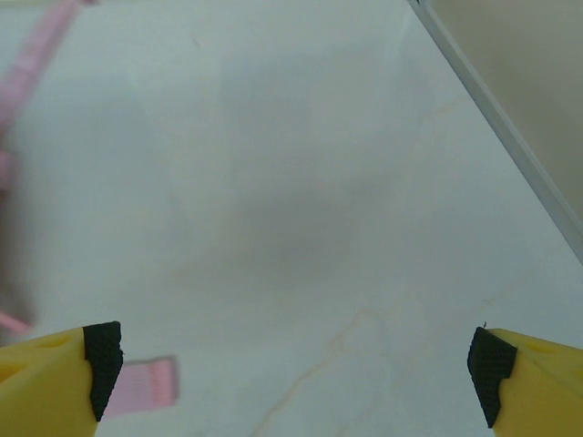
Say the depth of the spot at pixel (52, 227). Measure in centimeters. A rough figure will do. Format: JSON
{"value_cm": 25}

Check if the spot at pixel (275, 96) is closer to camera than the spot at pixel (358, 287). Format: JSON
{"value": false}

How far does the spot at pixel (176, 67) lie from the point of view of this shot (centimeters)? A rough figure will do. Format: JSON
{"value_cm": 33}

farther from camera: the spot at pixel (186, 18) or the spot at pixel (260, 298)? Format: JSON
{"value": "spot at pixel (186, 18)"}

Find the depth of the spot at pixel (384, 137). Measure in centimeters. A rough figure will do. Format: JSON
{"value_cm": 31}

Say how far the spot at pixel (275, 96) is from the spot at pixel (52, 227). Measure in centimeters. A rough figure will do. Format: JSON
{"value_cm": 21}

